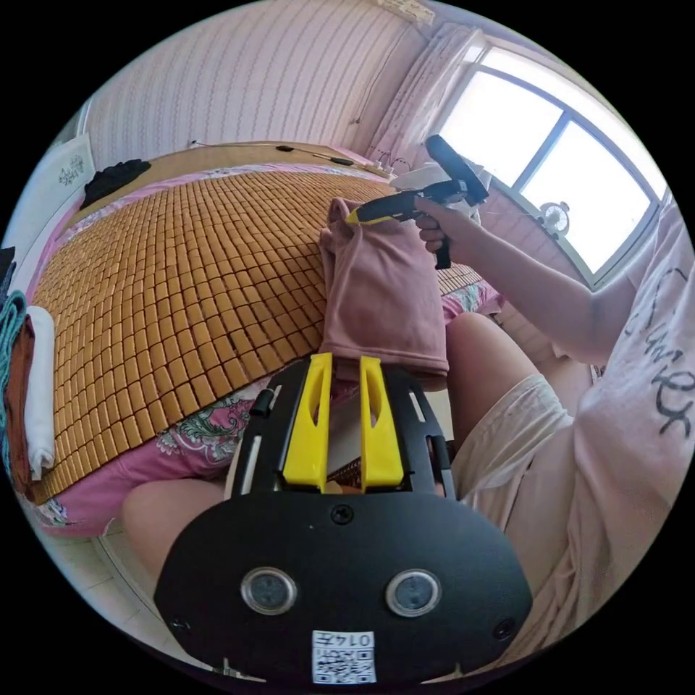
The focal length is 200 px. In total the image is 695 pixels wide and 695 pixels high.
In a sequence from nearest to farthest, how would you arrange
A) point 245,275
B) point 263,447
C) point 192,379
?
point 263,447 → point 192,379 → point 245,275

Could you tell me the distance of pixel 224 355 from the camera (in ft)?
0.803

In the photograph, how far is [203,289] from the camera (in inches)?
10.79

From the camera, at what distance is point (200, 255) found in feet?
0.986

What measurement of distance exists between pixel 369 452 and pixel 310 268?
1.250 ft

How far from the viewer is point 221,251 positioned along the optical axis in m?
0.321

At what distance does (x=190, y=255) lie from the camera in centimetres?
28.9

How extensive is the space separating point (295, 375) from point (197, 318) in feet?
0.834

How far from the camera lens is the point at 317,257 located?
1.312ft

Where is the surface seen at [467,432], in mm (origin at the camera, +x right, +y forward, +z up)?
(209, 314, -137)

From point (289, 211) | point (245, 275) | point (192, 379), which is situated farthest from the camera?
point (289, 211)

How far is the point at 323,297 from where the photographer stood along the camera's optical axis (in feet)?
1.150

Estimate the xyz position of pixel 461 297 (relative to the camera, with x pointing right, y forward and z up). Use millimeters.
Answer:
(338, 552, 175)

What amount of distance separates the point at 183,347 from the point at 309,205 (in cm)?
53.5

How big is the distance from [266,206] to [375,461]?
627 millimetres

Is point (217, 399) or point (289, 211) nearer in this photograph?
point (217, 399)

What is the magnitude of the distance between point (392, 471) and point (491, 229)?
7.112 feet

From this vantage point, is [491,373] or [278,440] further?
[491,373]

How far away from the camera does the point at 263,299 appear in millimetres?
310

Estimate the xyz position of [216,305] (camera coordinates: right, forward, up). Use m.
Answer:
(-0.207, 0.273, 0.077)

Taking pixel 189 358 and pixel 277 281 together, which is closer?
pixel 189 358

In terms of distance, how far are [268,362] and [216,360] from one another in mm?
72

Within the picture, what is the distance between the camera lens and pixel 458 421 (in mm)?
345
